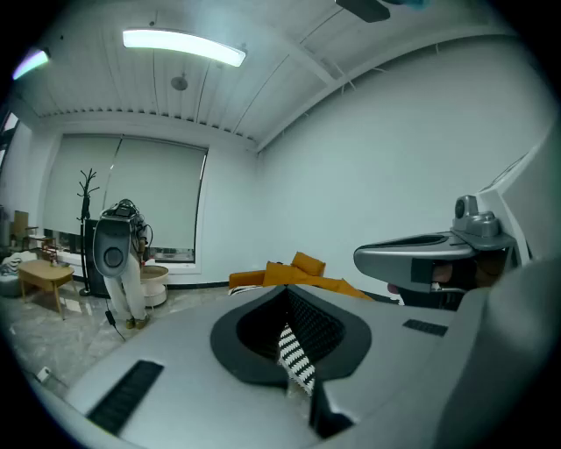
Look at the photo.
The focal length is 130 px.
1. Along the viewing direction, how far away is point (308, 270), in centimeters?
about 122.4cm
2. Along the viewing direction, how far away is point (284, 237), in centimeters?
about 175.1cm
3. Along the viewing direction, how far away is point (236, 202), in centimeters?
about 235.5cm
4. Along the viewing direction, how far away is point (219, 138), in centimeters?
about 215.0cm
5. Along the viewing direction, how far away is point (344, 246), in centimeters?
about 107.7cm
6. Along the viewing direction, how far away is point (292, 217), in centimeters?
about 167.7cm
